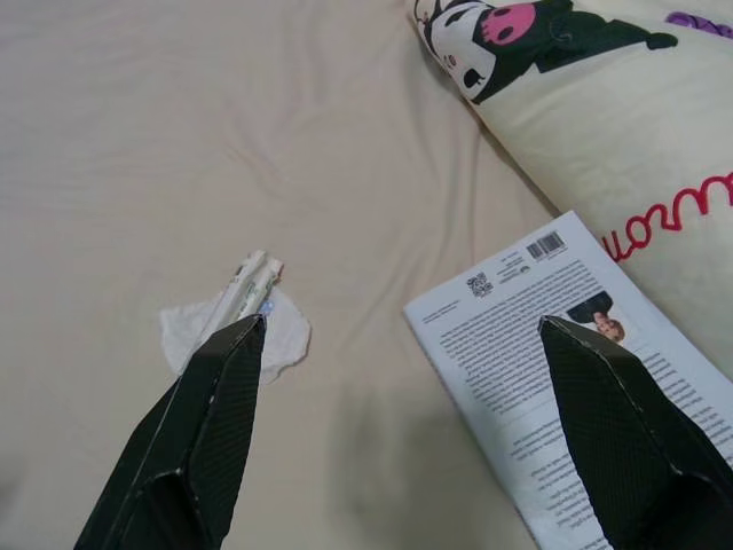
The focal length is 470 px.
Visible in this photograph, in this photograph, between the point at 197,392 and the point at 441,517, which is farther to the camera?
the point at 441,517

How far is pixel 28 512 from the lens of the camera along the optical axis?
290 mm

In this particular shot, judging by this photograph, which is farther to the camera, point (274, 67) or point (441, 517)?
point (274, 67)

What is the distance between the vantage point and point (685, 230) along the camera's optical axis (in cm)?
28.6

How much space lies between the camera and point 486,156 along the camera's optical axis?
41.1cm

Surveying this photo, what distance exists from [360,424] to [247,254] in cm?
16.9

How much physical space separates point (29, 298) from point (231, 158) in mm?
212

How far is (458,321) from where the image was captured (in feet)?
1.075

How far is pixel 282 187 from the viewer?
43.4 cm

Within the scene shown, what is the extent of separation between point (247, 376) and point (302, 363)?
241 mm

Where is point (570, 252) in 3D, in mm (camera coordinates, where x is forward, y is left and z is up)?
(337, -148, 11)

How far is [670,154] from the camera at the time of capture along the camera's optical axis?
0.991 feet

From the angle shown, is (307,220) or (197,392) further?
(307,220)

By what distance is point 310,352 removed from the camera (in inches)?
13.23

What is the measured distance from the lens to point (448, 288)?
0.344 m

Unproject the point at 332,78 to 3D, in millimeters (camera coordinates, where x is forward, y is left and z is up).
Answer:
(531, 39, 215)

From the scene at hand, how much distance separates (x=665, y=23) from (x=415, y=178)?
21.9 centimetres
